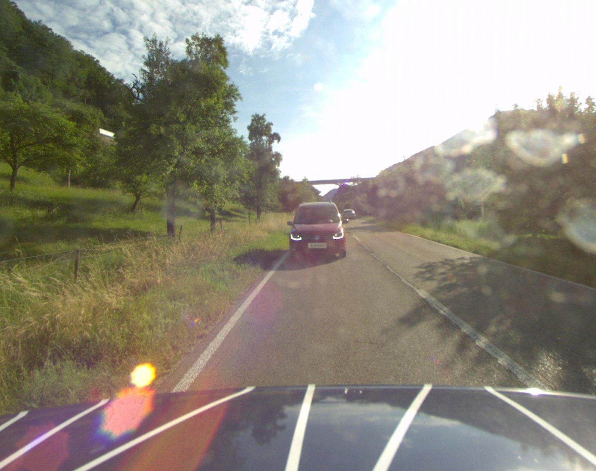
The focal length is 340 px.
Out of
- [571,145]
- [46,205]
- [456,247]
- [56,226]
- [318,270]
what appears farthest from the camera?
[46,205]

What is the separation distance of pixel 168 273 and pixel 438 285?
624 cm

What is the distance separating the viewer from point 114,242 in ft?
45.7

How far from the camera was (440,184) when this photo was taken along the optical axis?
100 feet

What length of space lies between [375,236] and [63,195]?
1789 centimetres

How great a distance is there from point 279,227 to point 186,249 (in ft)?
42.0

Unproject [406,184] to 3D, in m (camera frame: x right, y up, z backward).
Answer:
(9.88, 4.62, -30.40)

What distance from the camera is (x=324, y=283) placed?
301 inches

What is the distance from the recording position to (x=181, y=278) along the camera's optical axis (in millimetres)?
8255

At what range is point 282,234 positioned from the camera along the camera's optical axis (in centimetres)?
1859

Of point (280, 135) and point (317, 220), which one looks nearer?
point (317, 220)

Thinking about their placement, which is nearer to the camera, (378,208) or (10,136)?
(10,136)

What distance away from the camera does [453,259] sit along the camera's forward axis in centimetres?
1015

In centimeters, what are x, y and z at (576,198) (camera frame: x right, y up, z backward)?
(880, 117, -1040)

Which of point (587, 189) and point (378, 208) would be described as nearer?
point (587, 189)

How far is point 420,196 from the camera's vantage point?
30.6 metres

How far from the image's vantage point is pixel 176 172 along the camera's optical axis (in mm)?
12407

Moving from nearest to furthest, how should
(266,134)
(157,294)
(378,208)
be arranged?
(157,294) → (266,134) → (378,208)

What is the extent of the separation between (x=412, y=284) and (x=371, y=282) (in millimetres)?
886

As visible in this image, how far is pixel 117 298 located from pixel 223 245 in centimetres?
534

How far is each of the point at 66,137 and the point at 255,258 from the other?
45.7ft

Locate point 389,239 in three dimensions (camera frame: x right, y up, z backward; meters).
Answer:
(4.59, -0.16, -16.93)

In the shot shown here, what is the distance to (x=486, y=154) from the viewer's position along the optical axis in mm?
12891
